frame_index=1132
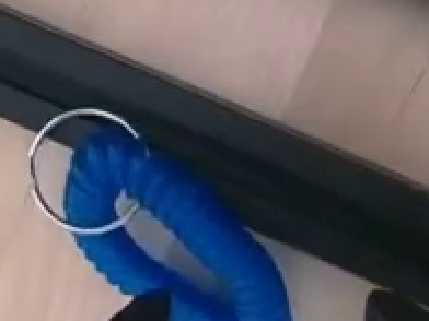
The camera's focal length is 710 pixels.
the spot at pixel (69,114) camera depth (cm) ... 14.0
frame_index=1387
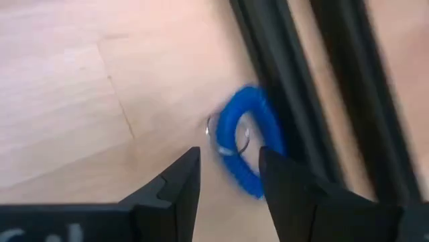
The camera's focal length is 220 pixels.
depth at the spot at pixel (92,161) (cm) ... 9.2
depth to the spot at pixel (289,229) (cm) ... 8.1
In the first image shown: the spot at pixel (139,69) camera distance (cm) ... 14.0
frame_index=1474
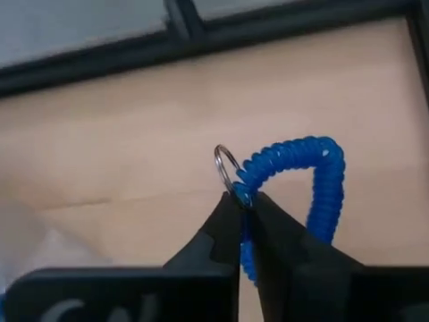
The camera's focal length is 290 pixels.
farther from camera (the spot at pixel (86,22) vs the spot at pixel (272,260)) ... spot at pixel (86,22)
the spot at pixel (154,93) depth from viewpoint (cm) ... 21.2
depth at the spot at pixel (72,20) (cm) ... 22.7
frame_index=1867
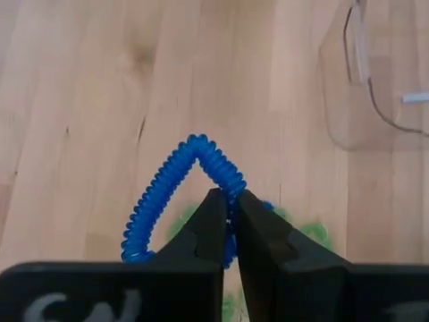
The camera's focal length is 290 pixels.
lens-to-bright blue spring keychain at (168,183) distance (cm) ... 10.5
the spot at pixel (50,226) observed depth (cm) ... 31.6
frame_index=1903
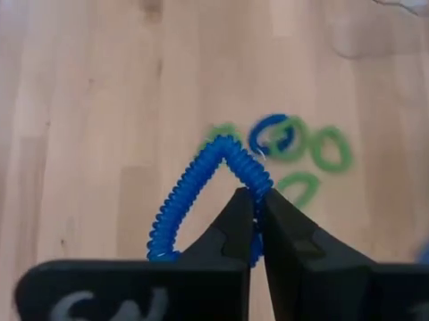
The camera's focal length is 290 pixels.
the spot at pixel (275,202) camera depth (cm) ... 9.1
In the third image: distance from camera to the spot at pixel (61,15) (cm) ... 23.1
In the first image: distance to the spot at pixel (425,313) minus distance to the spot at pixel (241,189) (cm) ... -5.0
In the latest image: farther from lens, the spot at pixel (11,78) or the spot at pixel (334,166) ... spot at pixel (11,78)
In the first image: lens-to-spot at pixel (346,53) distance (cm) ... 14.3
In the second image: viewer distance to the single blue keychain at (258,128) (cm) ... 11.5
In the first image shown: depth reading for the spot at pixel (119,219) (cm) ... 14.2
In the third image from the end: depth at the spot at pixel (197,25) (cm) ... 19.6
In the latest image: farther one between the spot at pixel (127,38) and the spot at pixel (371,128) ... spot at pixel (127,38)
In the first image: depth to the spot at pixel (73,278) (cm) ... 16.0
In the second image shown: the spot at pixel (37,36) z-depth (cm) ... 8.7
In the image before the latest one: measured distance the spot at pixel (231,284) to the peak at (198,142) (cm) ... 24.8
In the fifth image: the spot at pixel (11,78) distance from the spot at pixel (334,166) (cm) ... 42.9
